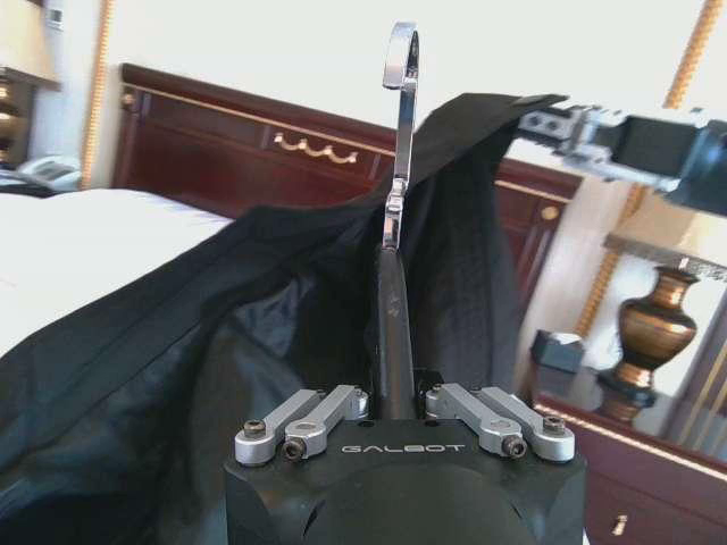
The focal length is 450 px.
Input: How far does the camera sit from the spot at pixel [208, 131], in meters?
Output: About 1.91 m
Input: How far is the spot at pixel [139, 265] from me, looking through this camera, in meters?
Output: About 1.03 m
Input: How far from the spot at pixel [139, 265] is the spot at pixel [15, 334], in meters?
Output: About 0.35 m
Input: How far into the scene is the spot at pixel [15, 334], counting from the camera, in meters?
Output: About 0.71 m
Input: Find out if the spot at pixel [250, 144] is farther than 1.4 m from the camera
Output: Yes
Input: What depth would a depth sensor at the camera report for the spot at pixel [495, 44], in meters?
Output: About 1.60 m
